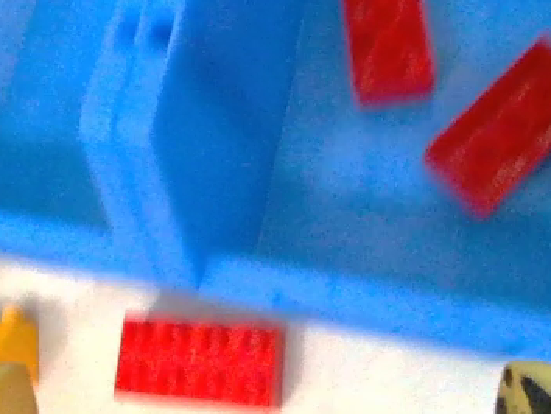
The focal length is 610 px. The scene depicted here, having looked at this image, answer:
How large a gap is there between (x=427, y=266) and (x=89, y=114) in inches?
5.60

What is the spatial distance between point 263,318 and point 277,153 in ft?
0.23

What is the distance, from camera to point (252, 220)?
0.25 meters

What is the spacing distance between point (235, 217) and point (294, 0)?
10.1 centimetres

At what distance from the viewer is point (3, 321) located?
268 mm

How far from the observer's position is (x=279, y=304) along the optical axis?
0.20m

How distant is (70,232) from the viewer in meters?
0.22

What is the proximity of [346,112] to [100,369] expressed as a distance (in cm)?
15.4

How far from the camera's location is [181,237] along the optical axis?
191 millimetres

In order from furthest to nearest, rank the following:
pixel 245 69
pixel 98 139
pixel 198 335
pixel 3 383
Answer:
pixel 198 335 → pixel 245 69 → pixel 98 139 → pixel 3 383

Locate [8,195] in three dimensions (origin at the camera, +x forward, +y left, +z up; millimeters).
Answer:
(296, 131, 6)

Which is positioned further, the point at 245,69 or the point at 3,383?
the point at 245,69

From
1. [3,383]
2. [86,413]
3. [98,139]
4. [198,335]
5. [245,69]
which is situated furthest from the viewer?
[86,413]

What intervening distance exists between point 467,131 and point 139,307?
0.15 meters

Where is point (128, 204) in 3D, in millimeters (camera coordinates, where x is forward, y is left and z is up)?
(183, 44, 1)

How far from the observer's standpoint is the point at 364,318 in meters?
0.20

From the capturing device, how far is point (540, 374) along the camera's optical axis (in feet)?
0.28

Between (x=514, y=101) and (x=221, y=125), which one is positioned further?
(x=514, y=101)

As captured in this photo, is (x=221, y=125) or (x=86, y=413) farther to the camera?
(x=86, y=413)

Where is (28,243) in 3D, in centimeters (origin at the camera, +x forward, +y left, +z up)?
(22.4, 9.1, -1.3)

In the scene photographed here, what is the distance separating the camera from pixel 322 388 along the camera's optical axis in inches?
9.60

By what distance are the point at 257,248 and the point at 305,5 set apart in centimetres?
11.4

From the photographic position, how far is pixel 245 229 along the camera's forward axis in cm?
24.5
